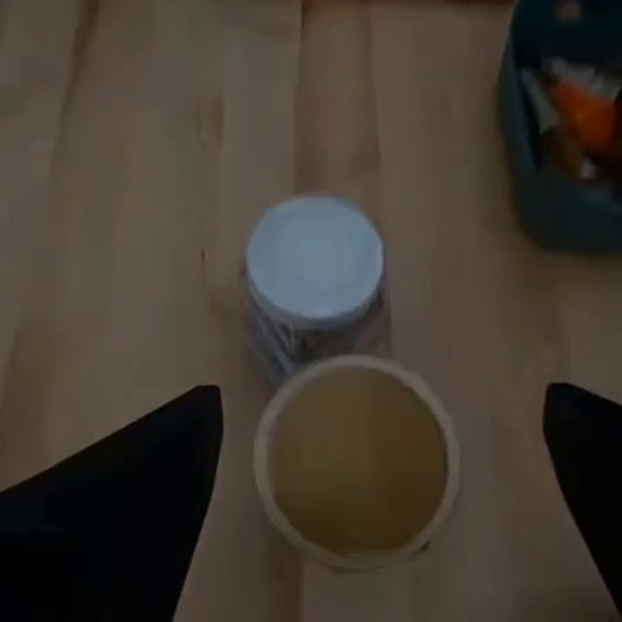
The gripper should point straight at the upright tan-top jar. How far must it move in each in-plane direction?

Shift it 0.2 inches left and 1.4 inches down.

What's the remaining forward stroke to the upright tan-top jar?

1.5 inches more.

